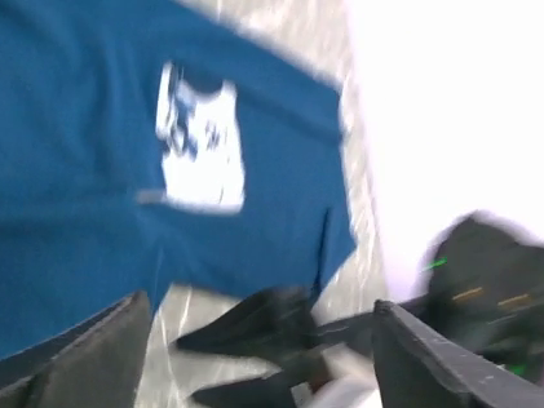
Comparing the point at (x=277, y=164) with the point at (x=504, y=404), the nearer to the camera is the point at (x=504, y=404).
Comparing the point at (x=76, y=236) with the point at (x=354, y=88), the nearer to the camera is the point at (x=76, y=236).
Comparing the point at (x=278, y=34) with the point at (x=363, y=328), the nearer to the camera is the point at (x=363, y=328).
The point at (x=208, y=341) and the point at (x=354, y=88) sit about 25.8 in from each other.
